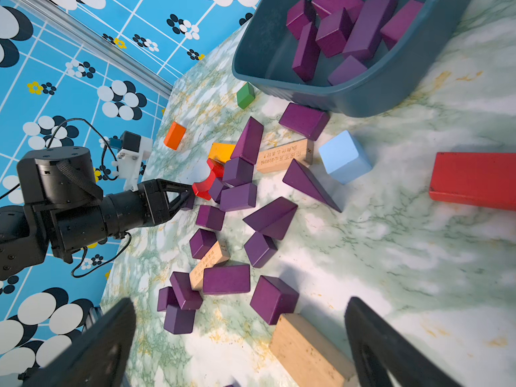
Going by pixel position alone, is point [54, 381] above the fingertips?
No

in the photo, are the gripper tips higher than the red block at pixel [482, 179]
No

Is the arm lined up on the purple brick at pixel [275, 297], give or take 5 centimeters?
No

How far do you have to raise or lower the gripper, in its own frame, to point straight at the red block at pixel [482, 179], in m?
Up 0.028 meters

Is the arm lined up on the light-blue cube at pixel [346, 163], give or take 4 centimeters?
No

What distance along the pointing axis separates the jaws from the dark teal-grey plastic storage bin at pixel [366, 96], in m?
0.128 meters

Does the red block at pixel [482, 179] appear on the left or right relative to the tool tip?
Right

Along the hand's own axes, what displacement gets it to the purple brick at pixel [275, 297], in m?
Right 0.036 meters / down 0.084 meters / forward 0.071 meters

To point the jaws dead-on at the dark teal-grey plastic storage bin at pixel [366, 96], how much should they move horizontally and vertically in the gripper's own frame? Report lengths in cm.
Right 10.5 centimeters / up 6.6 centimeters

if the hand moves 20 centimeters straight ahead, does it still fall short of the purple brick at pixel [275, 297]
No

